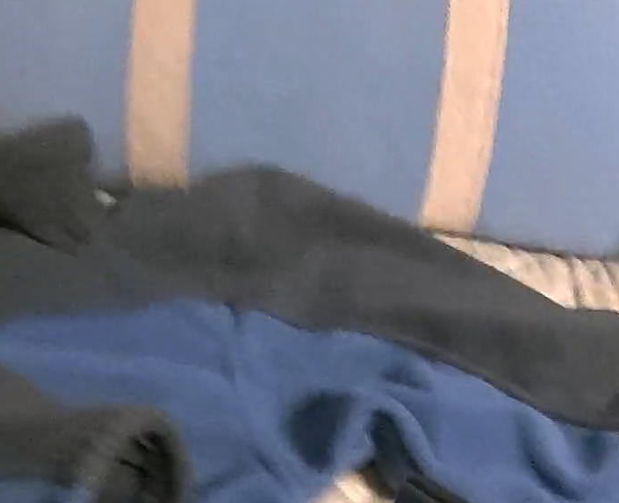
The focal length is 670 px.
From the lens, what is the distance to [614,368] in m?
0.356

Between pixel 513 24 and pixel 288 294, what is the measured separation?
0.783 ft

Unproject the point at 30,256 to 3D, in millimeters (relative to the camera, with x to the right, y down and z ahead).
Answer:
(-176, 1, 398)

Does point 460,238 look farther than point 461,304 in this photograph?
Yes

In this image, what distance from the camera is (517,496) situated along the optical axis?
0.304 metres

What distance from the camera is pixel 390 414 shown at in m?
0.313

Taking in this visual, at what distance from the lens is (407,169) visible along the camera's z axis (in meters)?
0.462

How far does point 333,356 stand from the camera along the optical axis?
36.5 cm

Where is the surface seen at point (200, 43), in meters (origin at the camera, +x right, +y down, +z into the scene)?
(-0.070, -0.142, 0.433)

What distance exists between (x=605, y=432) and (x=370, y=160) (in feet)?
0.774

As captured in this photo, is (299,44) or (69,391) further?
(299,44)

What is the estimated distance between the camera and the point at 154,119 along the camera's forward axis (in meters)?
0.453

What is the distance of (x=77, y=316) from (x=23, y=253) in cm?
6.8

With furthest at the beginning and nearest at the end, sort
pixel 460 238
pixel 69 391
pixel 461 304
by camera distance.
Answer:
pixel 460 238 → pixel 461 304 → pixel 69 391

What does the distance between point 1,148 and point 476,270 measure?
0.307 metres

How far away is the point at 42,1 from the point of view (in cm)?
42.5

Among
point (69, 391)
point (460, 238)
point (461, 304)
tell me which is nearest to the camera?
point (69, 391)

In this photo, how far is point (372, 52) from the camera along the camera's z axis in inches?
17.00

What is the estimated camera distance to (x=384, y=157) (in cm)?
45.9

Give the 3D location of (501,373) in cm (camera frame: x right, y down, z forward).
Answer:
(10.9, 6.5, 35.9)

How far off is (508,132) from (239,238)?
0.666 feet

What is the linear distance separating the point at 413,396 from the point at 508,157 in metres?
0.211
